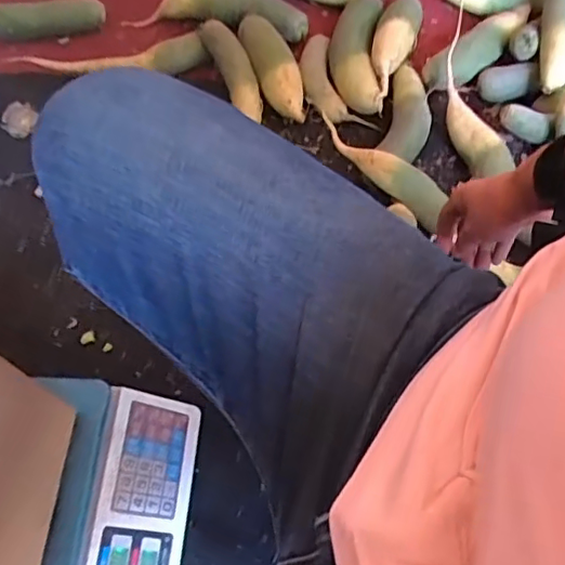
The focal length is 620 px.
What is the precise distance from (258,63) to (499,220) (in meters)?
0.548

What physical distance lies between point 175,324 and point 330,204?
0.395 ft

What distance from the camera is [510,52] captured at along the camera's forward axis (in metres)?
0.882

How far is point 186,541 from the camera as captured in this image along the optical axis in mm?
660

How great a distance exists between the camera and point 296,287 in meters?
0.369

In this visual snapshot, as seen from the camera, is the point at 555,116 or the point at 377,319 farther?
the point at 555,116

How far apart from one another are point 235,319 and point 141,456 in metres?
0.346

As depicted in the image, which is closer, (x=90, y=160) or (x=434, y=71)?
(x=90, y=160)

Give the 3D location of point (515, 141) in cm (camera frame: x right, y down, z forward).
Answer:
(33.0, -20.0, 85.6)

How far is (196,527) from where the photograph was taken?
669 mm

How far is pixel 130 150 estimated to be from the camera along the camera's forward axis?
387mm

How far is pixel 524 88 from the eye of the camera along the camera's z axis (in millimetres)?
869

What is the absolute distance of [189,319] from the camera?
0.387 meters

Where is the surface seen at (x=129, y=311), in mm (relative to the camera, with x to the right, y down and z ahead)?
(-95, 19, 410)

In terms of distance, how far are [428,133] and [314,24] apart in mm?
339

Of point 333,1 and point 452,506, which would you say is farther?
point 333,1

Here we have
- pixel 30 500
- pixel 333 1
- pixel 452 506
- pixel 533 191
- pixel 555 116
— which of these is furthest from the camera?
pixel 333 1

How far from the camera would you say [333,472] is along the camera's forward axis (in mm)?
352

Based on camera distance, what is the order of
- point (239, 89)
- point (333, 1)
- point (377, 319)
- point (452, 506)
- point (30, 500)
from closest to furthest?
1. point (452, 506)
2. point (377, 319)
3. point (30, 500)
4. point (239, 89)
5. point (333, 1)

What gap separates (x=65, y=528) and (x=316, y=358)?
36.4cm

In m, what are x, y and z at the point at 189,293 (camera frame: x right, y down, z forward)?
(-0.054, 0.007, 0.382)

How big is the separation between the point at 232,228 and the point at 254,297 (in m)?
0.042

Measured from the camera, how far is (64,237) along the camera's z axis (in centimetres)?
41.9
